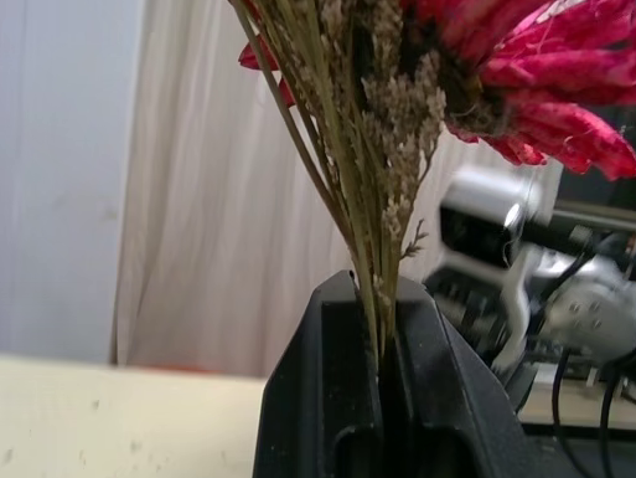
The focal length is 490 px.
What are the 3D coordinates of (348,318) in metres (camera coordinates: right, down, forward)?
(0.005, 0.012, 0.073)

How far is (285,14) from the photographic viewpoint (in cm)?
7.9

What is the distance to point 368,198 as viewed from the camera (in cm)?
7.5

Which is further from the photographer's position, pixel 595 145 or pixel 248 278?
pixel 248 278

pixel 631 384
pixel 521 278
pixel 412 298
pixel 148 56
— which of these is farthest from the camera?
pixel 148 56

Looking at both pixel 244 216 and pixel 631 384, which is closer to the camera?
pixel 631 384

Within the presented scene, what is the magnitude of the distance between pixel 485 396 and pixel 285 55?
0.198 feet

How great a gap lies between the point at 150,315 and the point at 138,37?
573 mm

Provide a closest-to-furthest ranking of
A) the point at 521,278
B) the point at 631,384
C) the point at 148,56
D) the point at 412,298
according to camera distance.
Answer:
the point at 412,298
the point at 521,278
the point at 631,384
the point at 148,56

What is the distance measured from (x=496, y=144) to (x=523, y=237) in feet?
0.552

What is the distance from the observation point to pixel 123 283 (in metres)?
1.041

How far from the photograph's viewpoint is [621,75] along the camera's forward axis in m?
0.084

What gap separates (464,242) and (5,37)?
1009 mm

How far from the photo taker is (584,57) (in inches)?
3.34

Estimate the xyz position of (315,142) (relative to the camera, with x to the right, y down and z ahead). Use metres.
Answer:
(0.000, -0.015, 0.078)

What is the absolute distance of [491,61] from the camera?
0.085 m

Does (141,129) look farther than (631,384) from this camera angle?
Yes

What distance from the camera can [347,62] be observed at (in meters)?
0.079

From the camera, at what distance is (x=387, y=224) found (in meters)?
0.074

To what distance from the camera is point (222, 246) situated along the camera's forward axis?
40.37 inches

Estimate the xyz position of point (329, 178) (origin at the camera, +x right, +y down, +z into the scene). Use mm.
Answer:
(2, -9, 75)

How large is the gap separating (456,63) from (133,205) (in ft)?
3.376

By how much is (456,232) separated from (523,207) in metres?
0.033
